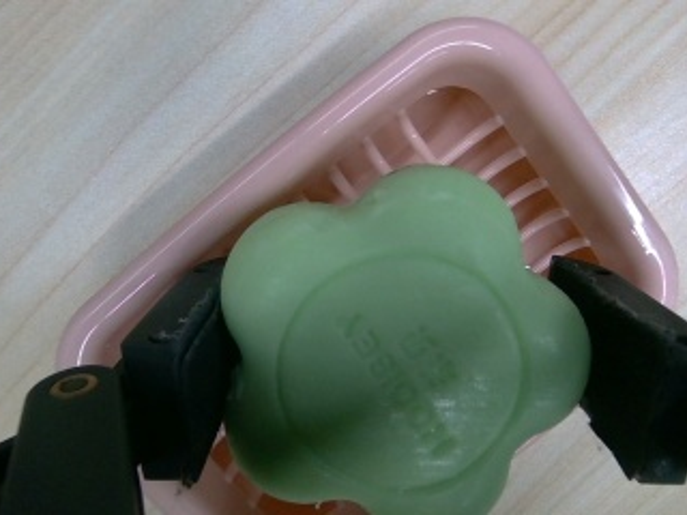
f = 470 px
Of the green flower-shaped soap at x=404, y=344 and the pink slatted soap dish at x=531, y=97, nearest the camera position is the green flower-shaped soap.
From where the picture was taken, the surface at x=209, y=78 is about 120 millimeters away.
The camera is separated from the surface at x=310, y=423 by 73 millimeters.
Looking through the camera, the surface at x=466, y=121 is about 114 millimeters away.
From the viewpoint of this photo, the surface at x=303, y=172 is 97 millimeters away.
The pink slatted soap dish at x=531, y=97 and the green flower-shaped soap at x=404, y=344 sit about 61 millimeters from each other.
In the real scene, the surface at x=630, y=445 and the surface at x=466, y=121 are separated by 78 millimeters, point to point.
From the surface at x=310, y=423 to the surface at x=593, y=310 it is 54 millimeters.
